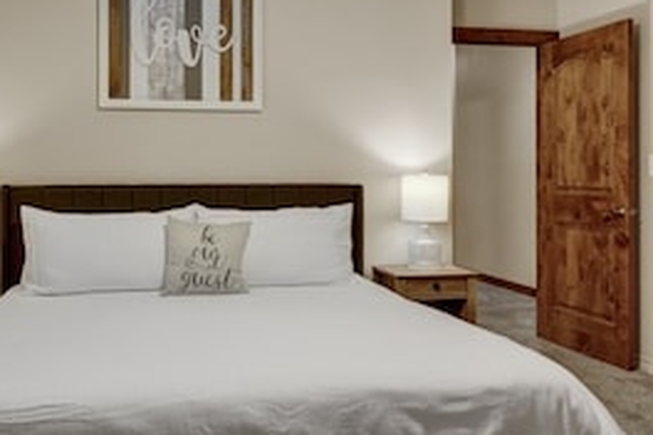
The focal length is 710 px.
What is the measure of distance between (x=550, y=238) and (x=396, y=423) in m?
3.32

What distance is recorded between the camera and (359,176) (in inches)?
172

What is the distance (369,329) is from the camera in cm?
255

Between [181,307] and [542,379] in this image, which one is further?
[181,307]

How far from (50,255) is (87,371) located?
1.44 metres

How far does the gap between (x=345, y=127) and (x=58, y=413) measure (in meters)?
2.88

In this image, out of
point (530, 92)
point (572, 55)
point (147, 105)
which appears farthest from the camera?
point (530, 92)

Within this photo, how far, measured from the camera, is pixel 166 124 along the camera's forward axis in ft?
13.2

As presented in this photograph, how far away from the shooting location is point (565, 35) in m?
4.95

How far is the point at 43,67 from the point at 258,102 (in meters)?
1.24

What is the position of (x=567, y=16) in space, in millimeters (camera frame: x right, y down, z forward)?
(1633, -1395, 4920)

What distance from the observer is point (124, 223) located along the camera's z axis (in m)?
3.38

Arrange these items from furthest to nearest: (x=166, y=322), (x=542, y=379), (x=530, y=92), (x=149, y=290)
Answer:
(x=530, y=92) > (x=149, y=290) > (x=166, y=322) > (x=542, y=379)

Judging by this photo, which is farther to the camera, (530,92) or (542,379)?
(530,92)

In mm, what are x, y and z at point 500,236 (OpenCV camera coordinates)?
(1723, 168, 7297)

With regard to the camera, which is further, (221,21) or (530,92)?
(530,92)

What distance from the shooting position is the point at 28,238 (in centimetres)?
338

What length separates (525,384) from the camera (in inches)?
83.0

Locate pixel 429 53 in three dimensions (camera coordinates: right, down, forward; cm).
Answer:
(63, -104, 443)

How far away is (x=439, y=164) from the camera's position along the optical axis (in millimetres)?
4491

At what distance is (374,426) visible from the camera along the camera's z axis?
1980 mm

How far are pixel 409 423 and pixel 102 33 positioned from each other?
288 cm

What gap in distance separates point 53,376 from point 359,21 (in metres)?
3.06
